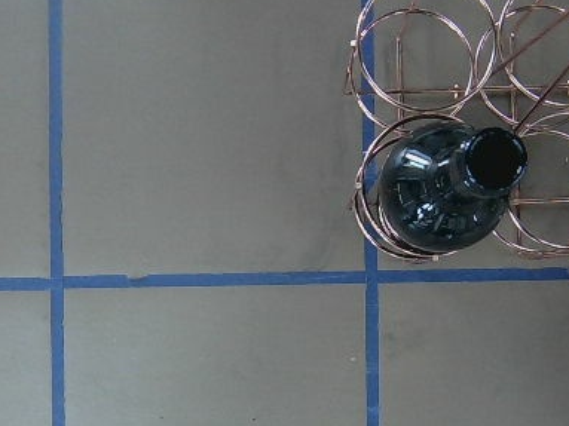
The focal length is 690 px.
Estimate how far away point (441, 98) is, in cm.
53.2
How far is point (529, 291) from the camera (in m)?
0.533
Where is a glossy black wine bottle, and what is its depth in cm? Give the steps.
Pixel: (436, 195)
Edge pixels: (389, 154), (503, 211)
Apparent size = √((503 - 389)² + (211 - 154)²) = 127 px
Actual size ≈ 7.0 cm
Depth = focal length × actual size / apparent size = 690 × 7.0 / 127 = 38.0 cm
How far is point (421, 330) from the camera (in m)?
0.534
